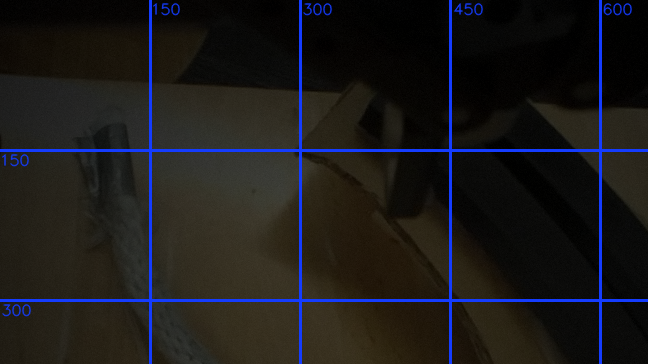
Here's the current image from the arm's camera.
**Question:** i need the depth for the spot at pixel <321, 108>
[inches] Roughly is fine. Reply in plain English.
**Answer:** About 16 in from the camera.

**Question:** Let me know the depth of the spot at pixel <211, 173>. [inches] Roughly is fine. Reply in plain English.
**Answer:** Around 15 in.

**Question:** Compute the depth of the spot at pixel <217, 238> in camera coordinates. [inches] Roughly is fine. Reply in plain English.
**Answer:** The depth is 14 in.

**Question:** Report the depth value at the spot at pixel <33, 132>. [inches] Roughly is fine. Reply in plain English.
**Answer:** Close to 15 in.

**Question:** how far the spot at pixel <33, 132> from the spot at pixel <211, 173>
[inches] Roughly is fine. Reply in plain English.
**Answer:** Looks like 4 in.

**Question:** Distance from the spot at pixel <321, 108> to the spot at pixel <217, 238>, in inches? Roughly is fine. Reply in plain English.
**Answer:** Around 4 in.

